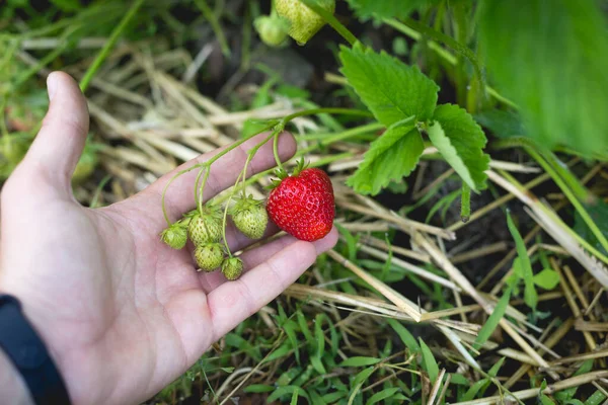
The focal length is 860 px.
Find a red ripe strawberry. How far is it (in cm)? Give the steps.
Position in the image: (303, 204)
Edge pixels: (300, 164), (306, 240)
Size in the image = √((306 - 300)² + (240 - 164)²) = 76 px
Physical size ≈ 3.7 cm
Depth = focal length · physical size / size in the image = 860 · 3.7 / 76 = 41.9 cm
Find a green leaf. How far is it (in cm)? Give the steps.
Position in the image: (388, 85)
Edge pixels: (339, 54), (432, 112)
Size in the image = √((432 - 339)² + (112 - 54)²) = 110 px
Physical size ≈ 5.1 cm
Depth = focal length · physical size / size in the image = 860 · 5.1 / 110 = 39.9 cm
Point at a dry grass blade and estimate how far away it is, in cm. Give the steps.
Position in the image: (476, 296)
Edge pixels: (415, 233), (557, 378)
Size in the image = √((557 - 415)² + (378 - 233)²) = 203 px
Physical size ≈ 11.3 cm
Depth = focal length · physical size / size in the image = 860 · 11.3 / 203 = 47.9 cm
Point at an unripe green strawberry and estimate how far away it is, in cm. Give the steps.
Position in the image: (250, 217)
Edge pixels: (241, 198), (259, 237)
Size in the image = √((259 - 241)² + (237 - 198)²) = 43 px
Physical size ≈ 2.1 cm
Depth = focal length · physical size / size in the image = 860 · 2.1 / 43 = 42.0 cm
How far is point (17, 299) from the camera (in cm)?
36.9
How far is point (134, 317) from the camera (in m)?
0.400
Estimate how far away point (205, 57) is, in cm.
62.8
